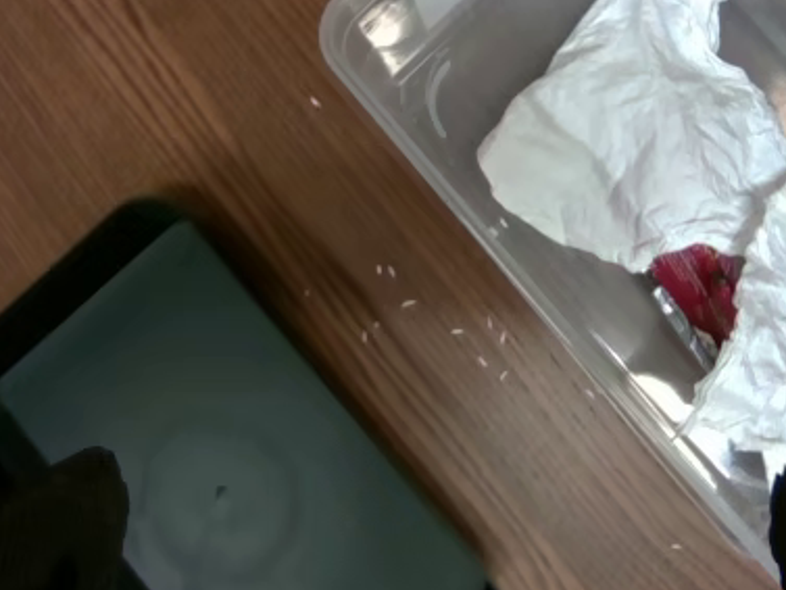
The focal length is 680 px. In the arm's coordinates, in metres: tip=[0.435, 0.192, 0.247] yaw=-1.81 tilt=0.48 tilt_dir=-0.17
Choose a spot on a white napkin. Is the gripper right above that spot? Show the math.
White napkin: pixel (639, 155)
Going straight down, the gripper lands at: (469, 327)
Offset right in the image ~ 0.077 m
Offset up in the image ~ 0.082 m
Image right, in the arm's axes = (cos(yaw), sin(yaw)) = (cos(-1.81), sin(-1.81)) = (-0.237, -0.972)
Image up, in the arm's axes = (-sin(yaw), cos(yaw)) = (0.972, -0.237)
Move = offset right * image right + offset up * image up = 0.077 * (-0.237, -0.972) + 0.082 * (0.972, -0.237) = (0.061, -0.094) m
Goal = tip + move = (0.435, 0.192) + (0.061, -0.094) = (0.496, 0.098) m
Distance to move = sqrt(0.061**2 + (-0.094)**2) = 0.112 m
Lined up (within 0.02 m)? 0.112 >= 0.02, so no
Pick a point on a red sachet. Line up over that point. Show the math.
Red sachet: pixel (697, 274)
Going straight down, the gripper lands at: (469, 327)
Offset right in the image ~ 0.103 m
Offset up in the image ~ 0.028 m
Image right, in the arm's axes = (cos(yaw), sin(yaw)) = (cos(-1.81), sin(-1.81)) = (-0.237, -0.972)
Image up, in the arm's axes = (-sin(yaw), cos(yaw)) = (0.972, -0.237)
Move = offset right * image right + offset up * image up = 0.103 * (-0.237, -0.972) + 0.028 * (0.972, -0.237) = (0.003, -0.107) m
Goal = tip + move = (0.435, 0.192) + (0.003, -0.107) = (0.438, 0.085) m
Distance to move = sqrt(0.003**2 + (-0.107)**2) = 0.107 m
Lined up to begin with (within 0.02 m)? 0.107 >= 0.02, so no
